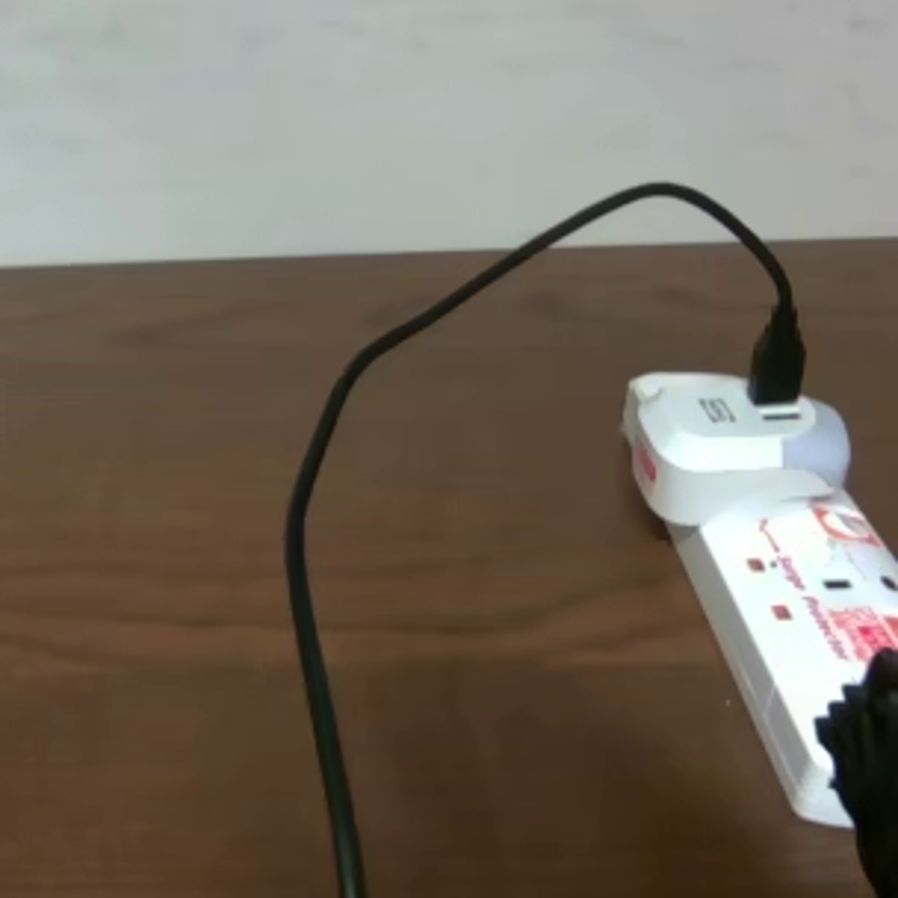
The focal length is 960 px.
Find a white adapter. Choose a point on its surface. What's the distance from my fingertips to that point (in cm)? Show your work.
Where the fingertips would meet: at (343, 757), depth: about 9.5 cm
White adapter: at (810, 598), depth: about 29.7 cm
Forward = object depth - fingertip depth = 29.7 - 9.5 = 20.2 cm
Right of the fingertips: about 14.5 cm
Down from the fingertips: about 2.5 cm
Total distance = sqrt(forward^2 + right^2 + down^2) = sqrt(20.2^2 + 14.5^2 + 2.5^2) = 25.0 cm
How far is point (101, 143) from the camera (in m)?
0.58
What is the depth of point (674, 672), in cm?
30.6
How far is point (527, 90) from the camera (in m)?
0.56
